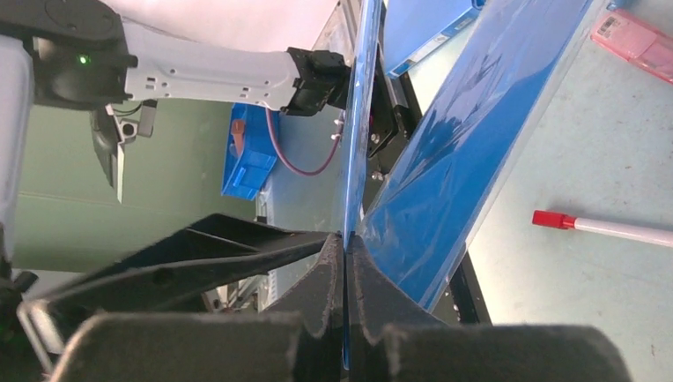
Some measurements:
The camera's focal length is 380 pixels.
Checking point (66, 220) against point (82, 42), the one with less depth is point (82, 42).
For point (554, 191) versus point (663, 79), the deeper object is point (554, 191).
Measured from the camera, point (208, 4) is 76.8 centimetres away.
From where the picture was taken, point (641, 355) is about 23.7 centimetres away.
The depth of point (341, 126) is 66.9 centimetres.
